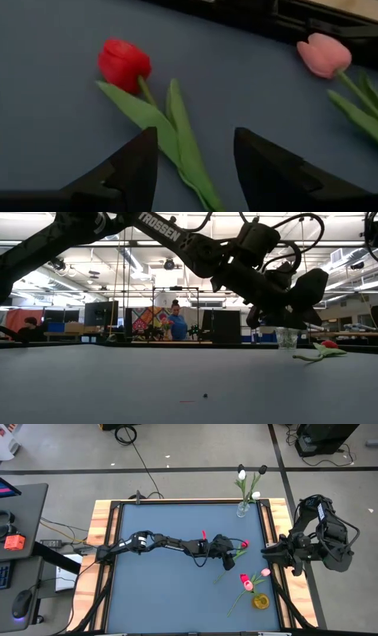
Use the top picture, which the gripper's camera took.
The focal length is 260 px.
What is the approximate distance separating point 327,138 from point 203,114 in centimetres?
9.7

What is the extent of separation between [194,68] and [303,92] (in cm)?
9.9

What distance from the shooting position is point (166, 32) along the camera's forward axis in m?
0.248

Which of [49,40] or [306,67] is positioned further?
[306,67]

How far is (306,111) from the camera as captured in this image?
0.717ft

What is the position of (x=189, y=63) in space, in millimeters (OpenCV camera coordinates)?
(1, -38, 227)

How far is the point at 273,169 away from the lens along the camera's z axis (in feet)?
0.244

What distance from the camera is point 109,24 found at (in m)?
0.239

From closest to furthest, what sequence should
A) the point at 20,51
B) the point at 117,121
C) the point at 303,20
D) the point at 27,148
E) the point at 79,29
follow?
the point at 27,148 < the point at 117,121 < the point at 20,51 < the point at 79,29 < the point at 303,20

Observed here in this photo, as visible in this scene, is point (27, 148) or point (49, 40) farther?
point (49, 40)

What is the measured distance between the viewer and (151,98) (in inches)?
7.08

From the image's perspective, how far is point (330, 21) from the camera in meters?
0.301

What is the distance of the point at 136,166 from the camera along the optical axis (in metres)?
0.070

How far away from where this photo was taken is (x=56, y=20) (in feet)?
0.750

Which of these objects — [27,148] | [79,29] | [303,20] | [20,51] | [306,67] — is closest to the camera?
[27,148]

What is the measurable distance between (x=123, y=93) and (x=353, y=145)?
0.178 metres

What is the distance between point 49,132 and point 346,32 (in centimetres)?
28.1

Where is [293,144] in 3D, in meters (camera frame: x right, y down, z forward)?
(0.076, 0.028, 0.195)

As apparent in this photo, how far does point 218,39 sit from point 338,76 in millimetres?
113

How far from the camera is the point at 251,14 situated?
0.868ft

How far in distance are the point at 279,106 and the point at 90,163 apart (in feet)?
0.496

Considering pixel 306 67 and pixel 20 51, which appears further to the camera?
pixel 306 67

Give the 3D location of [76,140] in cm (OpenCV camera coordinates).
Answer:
(-7.2, 2.2, 16.3)
